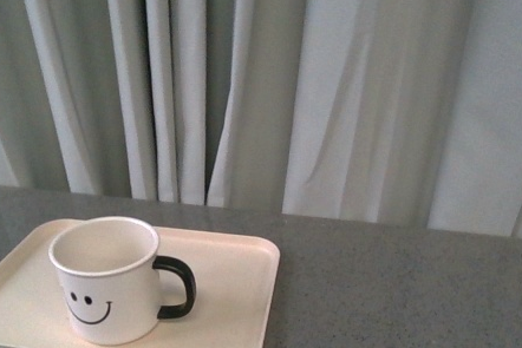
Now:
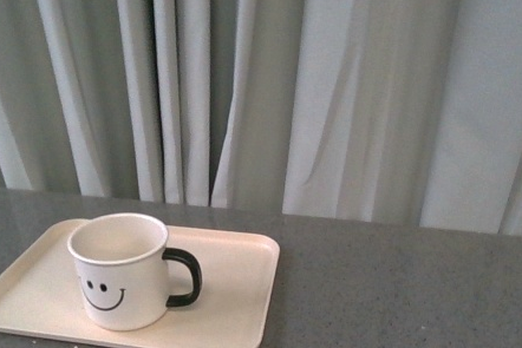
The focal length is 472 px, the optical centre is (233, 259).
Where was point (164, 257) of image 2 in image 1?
[155, 267]
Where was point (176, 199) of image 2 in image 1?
[170, 198]
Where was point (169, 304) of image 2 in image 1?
[161, 316]
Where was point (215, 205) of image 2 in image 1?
[211, 204]
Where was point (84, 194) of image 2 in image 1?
[73, 191]
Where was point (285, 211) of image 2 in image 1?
[285, 211]
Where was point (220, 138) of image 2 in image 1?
[216, 135]
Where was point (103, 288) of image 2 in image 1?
[88, 301]
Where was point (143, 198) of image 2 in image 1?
[135, 196]
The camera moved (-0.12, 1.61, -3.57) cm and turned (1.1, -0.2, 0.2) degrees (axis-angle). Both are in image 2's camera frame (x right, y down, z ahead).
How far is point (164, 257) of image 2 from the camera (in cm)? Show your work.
Match in image 1: (155, 267)
Lens distortion: small
Corrected for the turn = (155, 267) rotated by (-1.1, 0.2, -0.2) degrees = (157, 276)
Disparity in y = 276 - 257 = 19 px
Pixels from centre = 276 - 259 = 17 px
Depth = (focal length * move down - pixels from centre * move ahead) / disparity = (472 * 1.61 - 17 * (-3.57)) / 19 = (759.92 - (-60.69)) / 19 = 820.61 / 19 = 43.2 cm
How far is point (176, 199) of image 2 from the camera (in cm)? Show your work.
Match in image 1: (170, 198)
Lens distortion: small
Corrected for the turn = (170, 198) rotated by (-1.1, 0.2, -0.2) degrees = (172, 207)
Disparity in y = 207 - 199 = 8 px, too small to triangulate
Depth: about 69.7 cm
